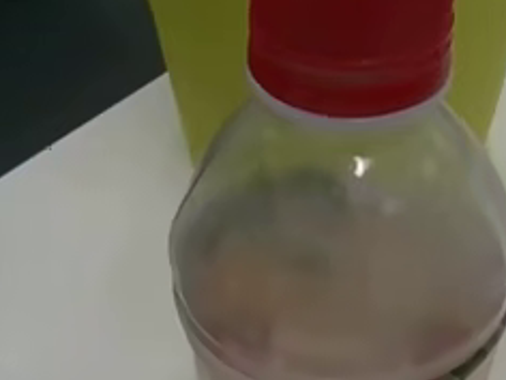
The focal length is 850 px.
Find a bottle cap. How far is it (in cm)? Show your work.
Position in the image: (333, 1)
Opposite edges: (251, 2), (453, 2)
Span in the image = 453 - 251 = 202 px
Actual span ≈ 2.9 cm
Depth = focal length × actual span / span in the image = 850 × 2.9 / 202 = 12.2 cm
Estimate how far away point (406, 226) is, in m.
0.138
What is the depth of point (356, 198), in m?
0.135
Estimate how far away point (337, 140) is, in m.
0.131
